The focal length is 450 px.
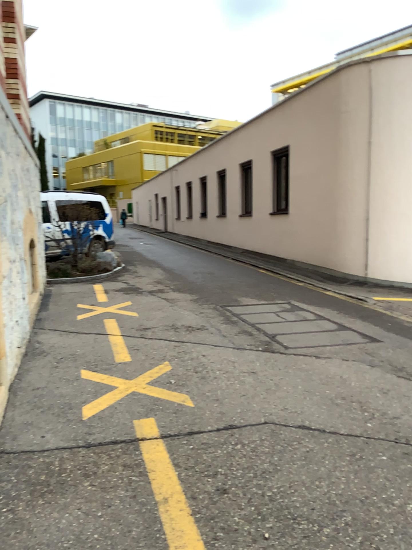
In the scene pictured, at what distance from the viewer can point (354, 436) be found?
293cm

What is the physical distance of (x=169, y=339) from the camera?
495 centimetres

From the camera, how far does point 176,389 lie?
3.66 meters

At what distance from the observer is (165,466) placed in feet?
8.39

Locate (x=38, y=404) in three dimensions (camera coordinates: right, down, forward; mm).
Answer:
(-1211, 980, 3293)

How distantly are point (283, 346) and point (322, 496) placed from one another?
2.60 m

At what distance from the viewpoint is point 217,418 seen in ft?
10.4

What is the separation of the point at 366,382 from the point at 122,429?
6.99 ft

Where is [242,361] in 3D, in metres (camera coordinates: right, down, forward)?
(0.36, 0.89, 4.36)

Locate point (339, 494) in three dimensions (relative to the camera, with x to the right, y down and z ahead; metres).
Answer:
(0.69, 1.16, 2.33)

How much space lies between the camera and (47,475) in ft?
8.05

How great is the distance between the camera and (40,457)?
2609mm

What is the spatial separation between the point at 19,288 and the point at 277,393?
2450 mm

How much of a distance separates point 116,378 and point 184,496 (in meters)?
1.66

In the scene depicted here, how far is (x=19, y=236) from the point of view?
424 cm

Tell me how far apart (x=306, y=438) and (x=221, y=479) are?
72 centimetres

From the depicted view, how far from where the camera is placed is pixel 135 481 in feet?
7.93
